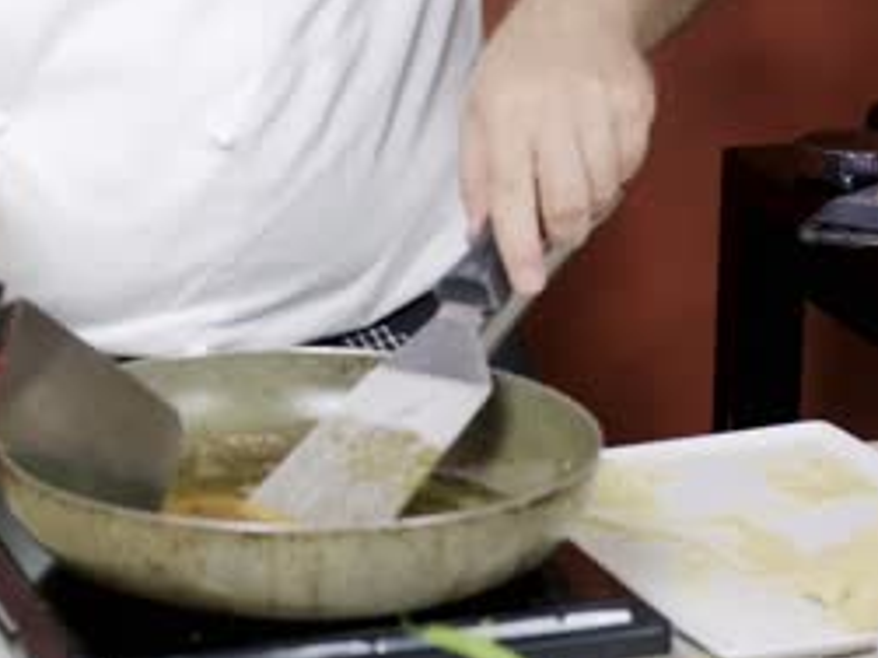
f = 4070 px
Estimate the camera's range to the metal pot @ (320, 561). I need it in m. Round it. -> 1.9 m.
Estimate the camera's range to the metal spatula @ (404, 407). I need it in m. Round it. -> 2.1 m.
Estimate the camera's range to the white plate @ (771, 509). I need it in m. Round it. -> 2.2 m.
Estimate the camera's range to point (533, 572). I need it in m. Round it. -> 2.0 m.
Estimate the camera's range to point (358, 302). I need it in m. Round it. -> 2.5 m.
